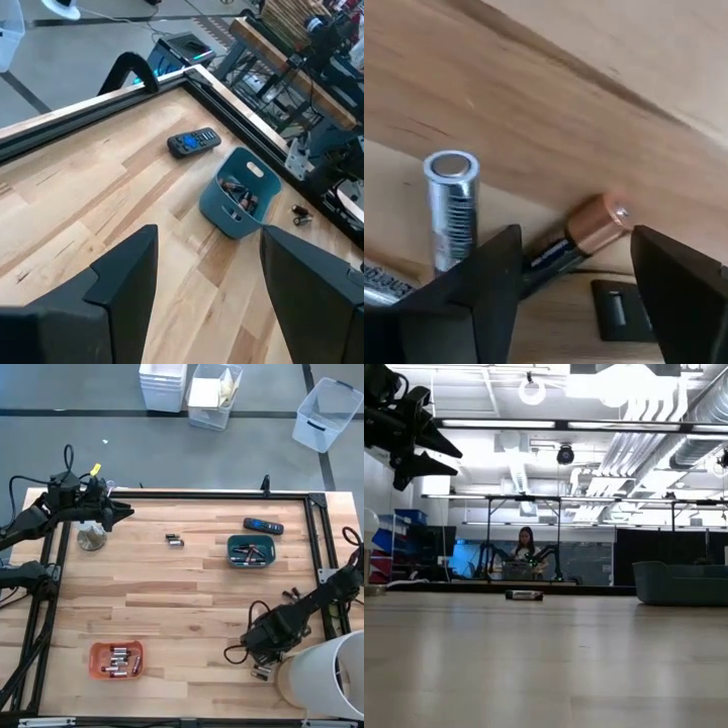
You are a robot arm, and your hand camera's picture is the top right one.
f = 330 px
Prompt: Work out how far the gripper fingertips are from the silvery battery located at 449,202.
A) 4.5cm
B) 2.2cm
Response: A

